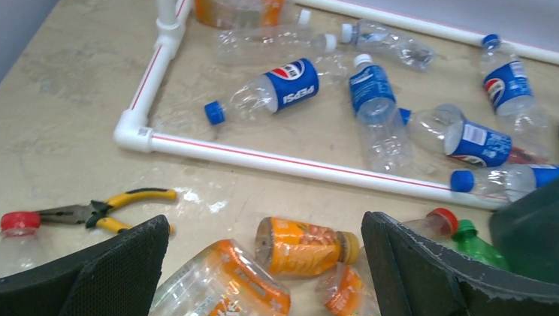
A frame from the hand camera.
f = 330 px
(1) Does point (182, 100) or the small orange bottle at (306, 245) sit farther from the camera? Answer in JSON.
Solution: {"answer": "point (182, 100)"}
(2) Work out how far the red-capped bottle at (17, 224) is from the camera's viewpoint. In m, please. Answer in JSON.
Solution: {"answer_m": 0.336}
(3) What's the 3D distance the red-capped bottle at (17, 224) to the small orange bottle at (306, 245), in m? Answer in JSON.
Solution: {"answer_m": 0.302}
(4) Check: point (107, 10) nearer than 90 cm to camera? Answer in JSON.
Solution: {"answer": true}
